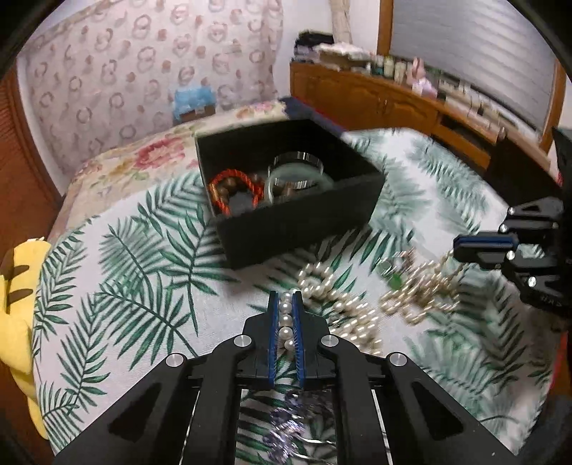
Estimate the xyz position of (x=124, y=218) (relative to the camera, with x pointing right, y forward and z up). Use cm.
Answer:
(-18.0, 19.7, 2.8)

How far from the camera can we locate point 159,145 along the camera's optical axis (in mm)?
906

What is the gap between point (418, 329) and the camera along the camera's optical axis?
13.2 centimetres

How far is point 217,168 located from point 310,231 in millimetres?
125

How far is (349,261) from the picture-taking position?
0.553 feet

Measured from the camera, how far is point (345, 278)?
6.26 inches

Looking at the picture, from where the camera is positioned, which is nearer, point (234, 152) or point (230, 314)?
point (230, 314)

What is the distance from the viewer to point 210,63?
1324 millimetres

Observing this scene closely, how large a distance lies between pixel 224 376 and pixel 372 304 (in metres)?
0.118

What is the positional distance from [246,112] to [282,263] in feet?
4.112

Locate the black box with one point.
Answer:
[304,229]

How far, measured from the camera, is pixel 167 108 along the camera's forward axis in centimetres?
142.6

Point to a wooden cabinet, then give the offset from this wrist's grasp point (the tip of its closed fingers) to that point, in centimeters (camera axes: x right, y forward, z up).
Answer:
(393,104), offset (68.1, 93.8, 91.7)

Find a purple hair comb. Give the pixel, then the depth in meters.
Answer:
[286,429], 0.088 meters

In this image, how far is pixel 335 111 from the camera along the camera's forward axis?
1524mm

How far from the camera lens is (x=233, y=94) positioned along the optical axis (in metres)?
1.634

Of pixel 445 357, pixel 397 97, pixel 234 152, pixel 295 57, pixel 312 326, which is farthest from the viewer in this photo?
pixel 295 57

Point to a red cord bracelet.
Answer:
[232,179]

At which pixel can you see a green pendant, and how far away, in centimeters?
[395, 282], 15.6 centimeters

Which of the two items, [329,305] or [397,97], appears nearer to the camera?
[329,305]

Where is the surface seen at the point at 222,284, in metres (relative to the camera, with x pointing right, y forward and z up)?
(-0.046, 0.156, -0.030)

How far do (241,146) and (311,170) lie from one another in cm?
7.8
